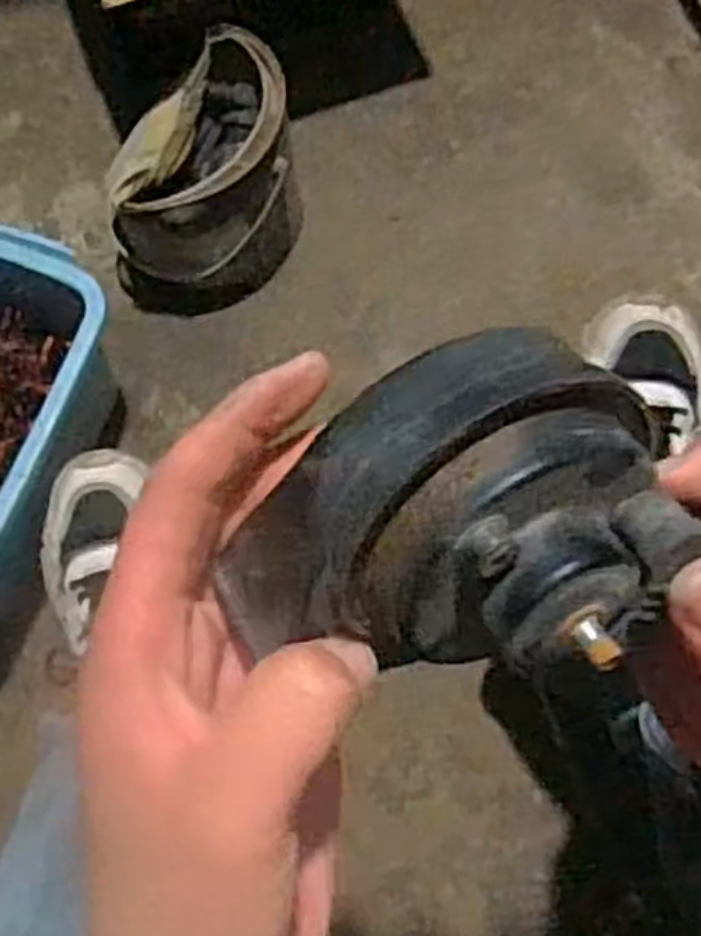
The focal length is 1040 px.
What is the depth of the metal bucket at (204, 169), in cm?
83.5
